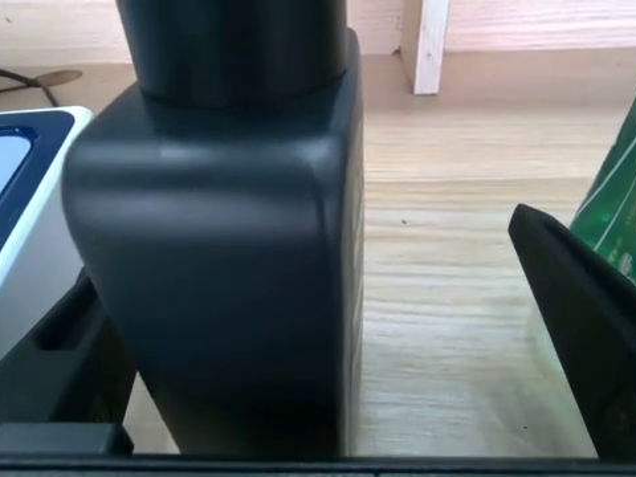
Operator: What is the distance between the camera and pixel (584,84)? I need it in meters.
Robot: 0.317 m.
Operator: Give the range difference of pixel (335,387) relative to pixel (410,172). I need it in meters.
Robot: -0.170 m.
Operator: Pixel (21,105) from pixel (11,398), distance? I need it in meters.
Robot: 0.383 m.
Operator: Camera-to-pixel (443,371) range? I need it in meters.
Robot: 0.145 m.
